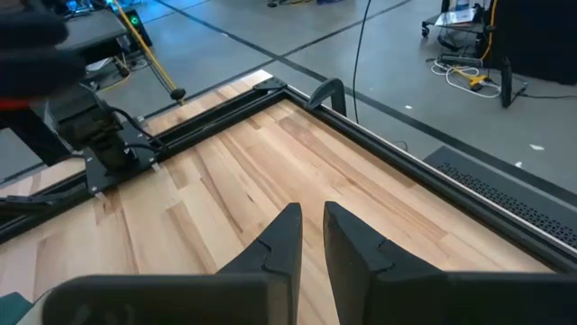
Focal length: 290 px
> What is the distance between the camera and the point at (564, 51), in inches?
67.8 in
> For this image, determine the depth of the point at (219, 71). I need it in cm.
302.8 cm
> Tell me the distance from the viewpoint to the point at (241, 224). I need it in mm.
426 mm
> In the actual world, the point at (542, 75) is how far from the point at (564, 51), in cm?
17.4 cm
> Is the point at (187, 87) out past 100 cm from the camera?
yes
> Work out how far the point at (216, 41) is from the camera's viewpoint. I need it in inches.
147.8 in
